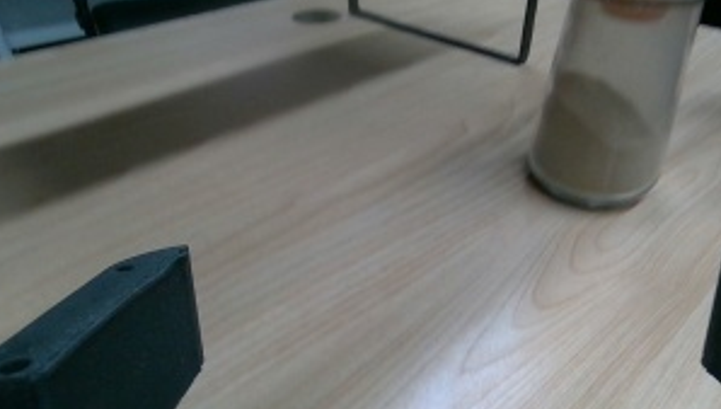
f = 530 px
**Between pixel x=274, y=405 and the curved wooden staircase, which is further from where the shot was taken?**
I'd need a view that shows the curved wooden staircase, and this one doesn't.

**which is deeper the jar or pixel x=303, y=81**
From the camera's viewpoint, the farther of the jar and pixel x=303, y=81 is pixel x=303, y=81.

